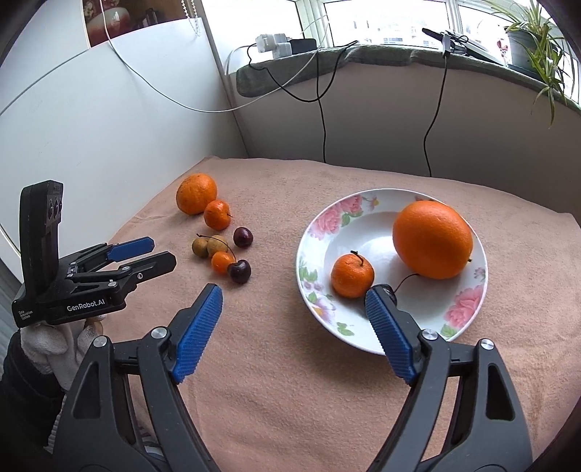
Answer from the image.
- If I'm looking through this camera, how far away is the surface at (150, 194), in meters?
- 0.411 meters
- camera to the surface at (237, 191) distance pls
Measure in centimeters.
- 36.4 centimeters
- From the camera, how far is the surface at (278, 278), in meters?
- 0.224 meters
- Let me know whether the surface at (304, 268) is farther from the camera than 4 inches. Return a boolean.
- true
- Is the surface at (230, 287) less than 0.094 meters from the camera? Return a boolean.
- false
